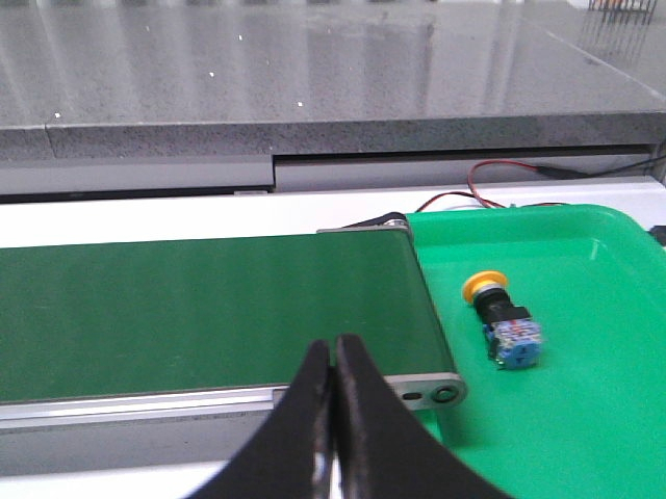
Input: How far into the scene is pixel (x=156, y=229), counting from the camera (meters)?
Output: 0.550 m from the camera.
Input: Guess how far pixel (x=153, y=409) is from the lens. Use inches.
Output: Roughly 11.7 in from the viewpoint.
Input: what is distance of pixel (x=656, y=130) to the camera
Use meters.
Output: Close to 0.581 m.
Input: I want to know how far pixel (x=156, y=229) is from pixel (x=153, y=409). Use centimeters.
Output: Close to 28.8 cm.
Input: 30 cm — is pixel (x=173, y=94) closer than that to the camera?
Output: No
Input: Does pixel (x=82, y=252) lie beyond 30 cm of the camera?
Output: Yes
